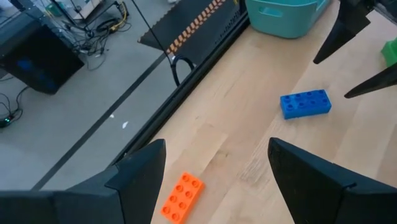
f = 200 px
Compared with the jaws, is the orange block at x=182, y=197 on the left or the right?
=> Left.
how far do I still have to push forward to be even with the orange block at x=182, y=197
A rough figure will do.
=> About 12 centimeters.
